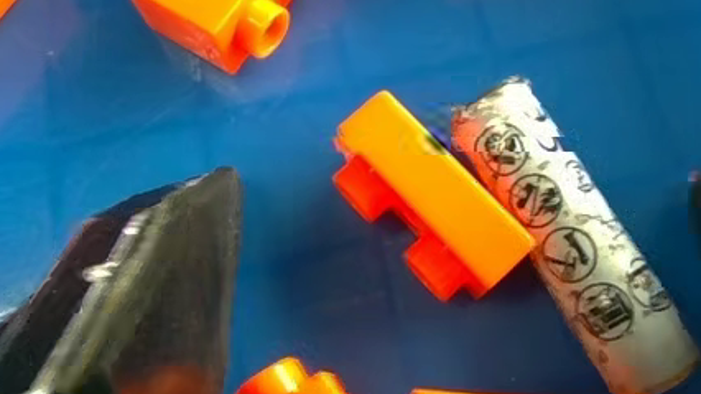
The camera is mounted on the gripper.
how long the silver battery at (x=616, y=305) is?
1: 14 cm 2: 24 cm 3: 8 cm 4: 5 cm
4: 5 cm
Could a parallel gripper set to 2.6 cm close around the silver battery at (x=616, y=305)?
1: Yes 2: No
1: Yes
